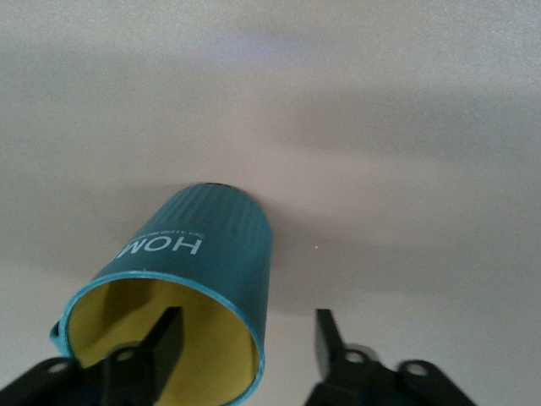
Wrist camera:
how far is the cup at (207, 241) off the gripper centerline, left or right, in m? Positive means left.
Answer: 0.02
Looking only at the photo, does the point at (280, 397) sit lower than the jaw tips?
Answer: yes
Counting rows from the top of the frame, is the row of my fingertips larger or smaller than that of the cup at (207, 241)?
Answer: larger
